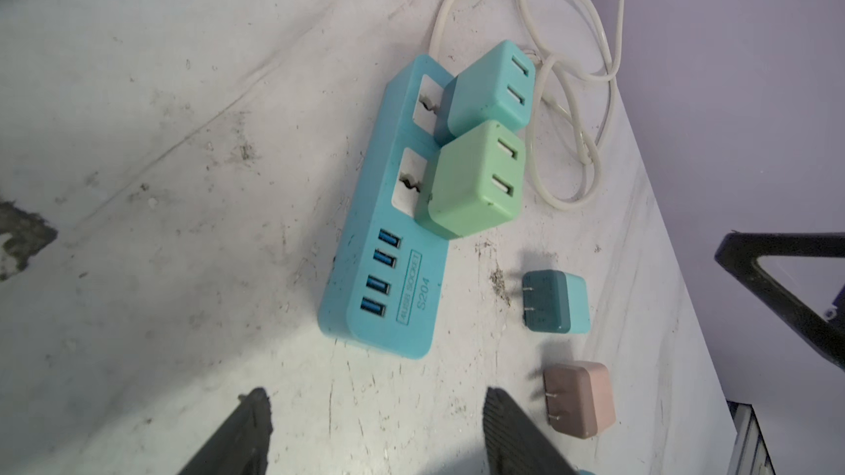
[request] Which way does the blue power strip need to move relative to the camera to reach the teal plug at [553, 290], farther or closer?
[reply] farther
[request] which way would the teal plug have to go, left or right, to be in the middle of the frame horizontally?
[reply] left
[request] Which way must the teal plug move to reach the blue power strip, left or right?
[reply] left
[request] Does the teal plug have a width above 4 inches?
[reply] no
